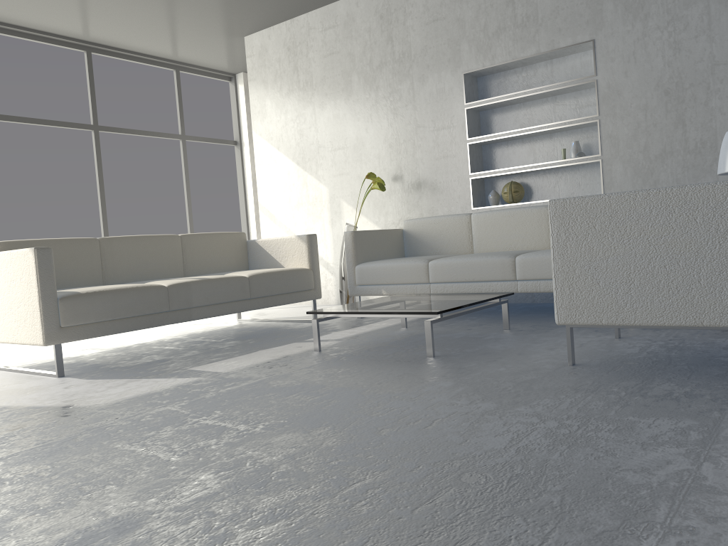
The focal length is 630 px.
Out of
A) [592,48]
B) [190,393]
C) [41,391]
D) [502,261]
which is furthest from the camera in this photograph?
[592,48]

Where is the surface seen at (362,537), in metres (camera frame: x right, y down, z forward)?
(0.00, 0.44, 1.05)

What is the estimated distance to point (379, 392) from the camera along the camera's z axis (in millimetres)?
2080

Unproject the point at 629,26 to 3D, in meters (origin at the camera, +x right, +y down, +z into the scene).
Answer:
(1.62, -1.50, 3.85)

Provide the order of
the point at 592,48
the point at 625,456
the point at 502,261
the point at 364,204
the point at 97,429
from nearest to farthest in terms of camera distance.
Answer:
the point at 625,456, the point at 97,429, the point at 502,261, the point at 592,48, the point at 364,204

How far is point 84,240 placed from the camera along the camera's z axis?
3.57m

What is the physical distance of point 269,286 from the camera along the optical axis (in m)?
3.86

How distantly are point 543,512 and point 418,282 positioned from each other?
285 centimetres

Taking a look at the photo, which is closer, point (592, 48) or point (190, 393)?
point (190, 393)

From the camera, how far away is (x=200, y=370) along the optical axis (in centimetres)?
275

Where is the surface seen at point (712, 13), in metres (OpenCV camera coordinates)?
(1.98, -1.48, 3.58)

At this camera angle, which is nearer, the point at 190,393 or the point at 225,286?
the point at 190,393

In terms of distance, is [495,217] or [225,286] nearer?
[225,286]

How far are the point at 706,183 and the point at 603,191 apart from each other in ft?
7.21

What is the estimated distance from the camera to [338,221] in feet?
17.5

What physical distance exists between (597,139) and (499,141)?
69 centimetres

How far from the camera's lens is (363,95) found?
5084 mm

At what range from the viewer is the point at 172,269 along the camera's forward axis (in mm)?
4025

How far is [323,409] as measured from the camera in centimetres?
191

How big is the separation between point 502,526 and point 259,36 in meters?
5.47

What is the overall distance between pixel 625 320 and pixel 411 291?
199 centimetres

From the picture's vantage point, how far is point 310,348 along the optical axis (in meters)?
3.11

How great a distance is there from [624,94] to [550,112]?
0.59 metres
